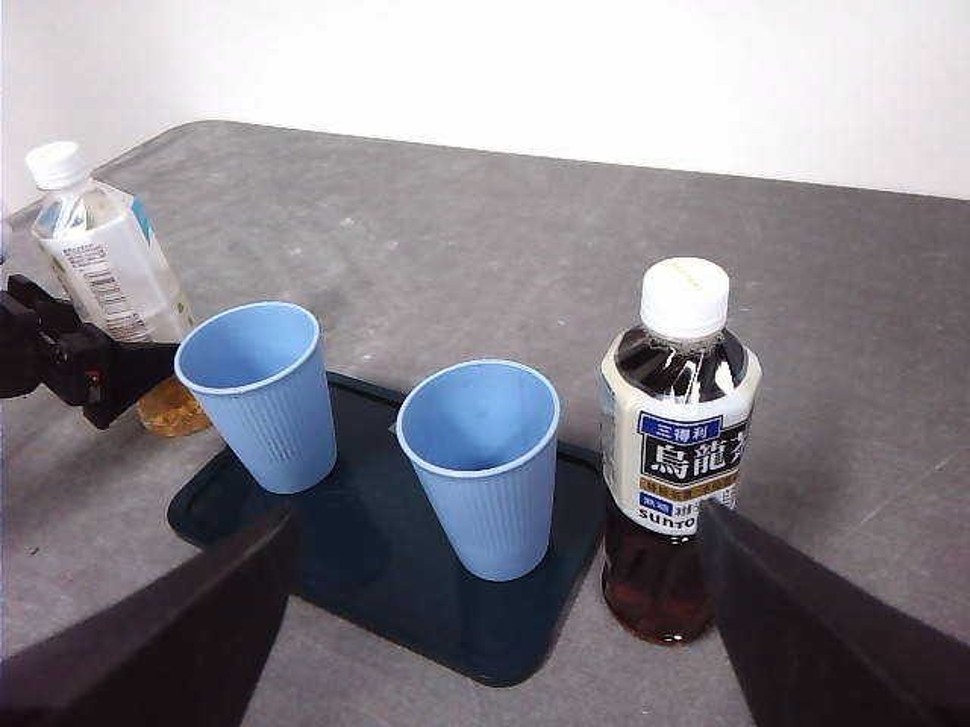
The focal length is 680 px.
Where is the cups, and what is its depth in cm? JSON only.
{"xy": [261, 386], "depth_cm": 37.7}
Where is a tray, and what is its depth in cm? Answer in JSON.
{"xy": [381, 576], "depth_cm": 39.8}
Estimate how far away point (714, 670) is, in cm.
34.3
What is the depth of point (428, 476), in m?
0.327
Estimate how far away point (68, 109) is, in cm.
98.9
